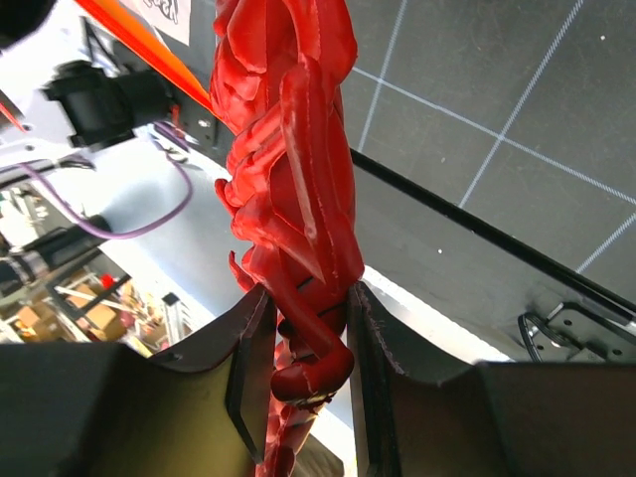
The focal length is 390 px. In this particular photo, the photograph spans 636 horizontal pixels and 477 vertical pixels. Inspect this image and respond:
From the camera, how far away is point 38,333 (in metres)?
3.942

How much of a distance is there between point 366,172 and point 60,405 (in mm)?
367

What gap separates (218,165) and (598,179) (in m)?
0.417

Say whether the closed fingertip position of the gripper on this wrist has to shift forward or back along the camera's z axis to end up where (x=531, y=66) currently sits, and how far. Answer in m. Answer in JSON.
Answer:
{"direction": "forward", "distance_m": 0.110}

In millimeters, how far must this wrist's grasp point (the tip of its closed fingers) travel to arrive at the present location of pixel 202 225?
506

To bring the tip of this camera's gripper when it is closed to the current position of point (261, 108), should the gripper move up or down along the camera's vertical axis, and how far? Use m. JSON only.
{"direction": "up", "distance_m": 0.060}

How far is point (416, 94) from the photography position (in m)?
0.316

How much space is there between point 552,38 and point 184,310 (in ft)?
2.633

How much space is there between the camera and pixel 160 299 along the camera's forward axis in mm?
835

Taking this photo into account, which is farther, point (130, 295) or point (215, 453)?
point (130, 295)

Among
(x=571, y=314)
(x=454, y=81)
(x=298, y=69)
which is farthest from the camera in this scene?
(x=571, y=314)

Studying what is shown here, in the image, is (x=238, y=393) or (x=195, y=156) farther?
(x=195, y=156)

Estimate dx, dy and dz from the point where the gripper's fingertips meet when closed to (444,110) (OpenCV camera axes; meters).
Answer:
(0.103, -0.120, 0.160)

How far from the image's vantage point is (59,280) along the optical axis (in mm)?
1568

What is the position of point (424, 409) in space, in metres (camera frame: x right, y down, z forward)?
(0.013, 0.021, 0.047)

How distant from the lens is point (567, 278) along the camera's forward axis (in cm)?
31.9

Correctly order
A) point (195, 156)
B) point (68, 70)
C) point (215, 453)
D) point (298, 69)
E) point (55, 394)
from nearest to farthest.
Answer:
point (55, 394) → point (215, 453) → point (298, 69) → point (68, 70) → point (195, 156)

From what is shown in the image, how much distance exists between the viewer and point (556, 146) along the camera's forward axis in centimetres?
27.5

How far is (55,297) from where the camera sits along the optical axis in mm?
1503

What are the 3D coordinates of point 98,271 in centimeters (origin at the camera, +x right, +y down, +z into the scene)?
(-239.9, 36.5, 419.9)

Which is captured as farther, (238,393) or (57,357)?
(238,393)

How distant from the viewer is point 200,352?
2.94 inches

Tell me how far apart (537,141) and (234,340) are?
28.0 centimetres

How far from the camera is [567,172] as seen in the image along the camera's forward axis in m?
0.278

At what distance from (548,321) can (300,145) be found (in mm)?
324

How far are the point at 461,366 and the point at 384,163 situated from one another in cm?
34.4

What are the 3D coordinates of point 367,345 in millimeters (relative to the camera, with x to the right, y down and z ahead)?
(10, 22, 81)
